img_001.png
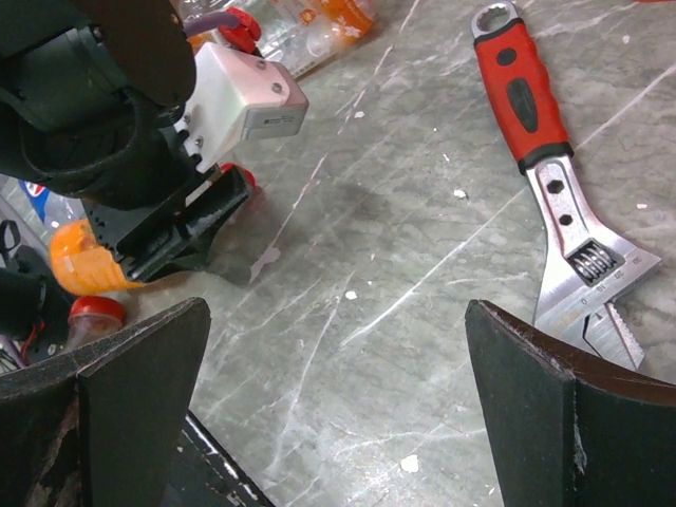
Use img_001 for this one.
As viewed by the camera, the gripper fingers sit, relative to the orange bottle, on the right.
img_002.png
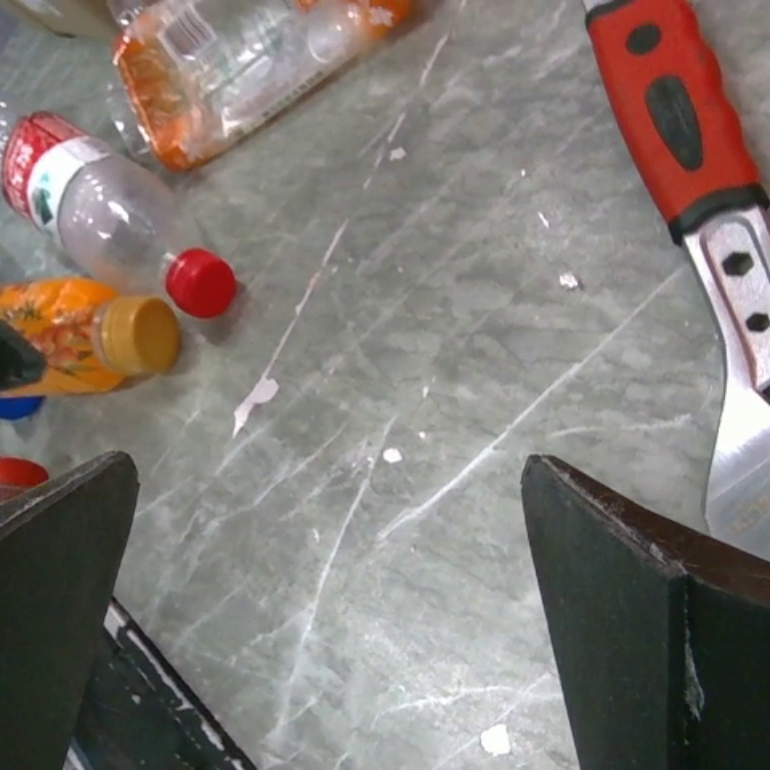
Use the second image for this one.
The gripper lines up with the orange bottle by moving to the left.
